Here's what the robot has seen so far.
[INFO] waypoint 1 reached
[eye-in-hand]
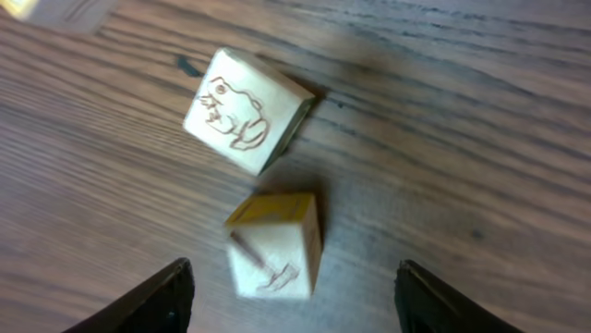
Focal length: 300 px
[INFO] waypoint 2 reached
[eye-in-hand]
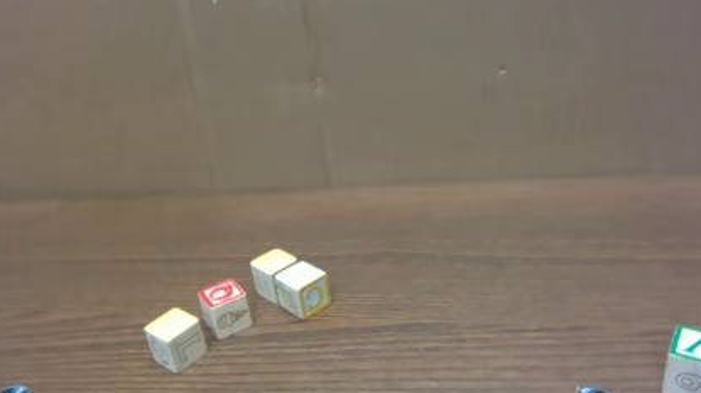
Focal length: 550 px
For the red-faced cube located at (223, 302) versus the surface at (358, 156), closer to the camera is the red-faced cube located at (223, 302).
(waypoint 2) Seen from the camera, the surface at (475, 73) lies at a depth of 579 mm.
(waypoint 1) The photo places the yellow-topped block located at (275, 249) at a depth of 101 mm.
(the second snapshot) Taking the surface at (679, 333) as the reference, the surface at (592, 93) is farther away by 240 mm.
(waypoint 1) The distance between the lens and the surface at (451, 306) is 64 mm.
